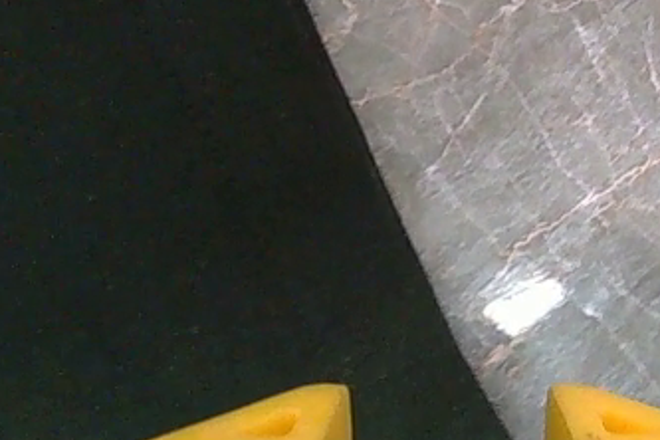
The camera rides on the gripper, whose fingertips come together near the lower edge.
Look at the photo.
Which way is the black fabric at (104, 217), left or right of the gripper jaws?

left

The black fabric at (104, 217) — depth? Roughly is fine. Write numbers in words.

twelve centimetres

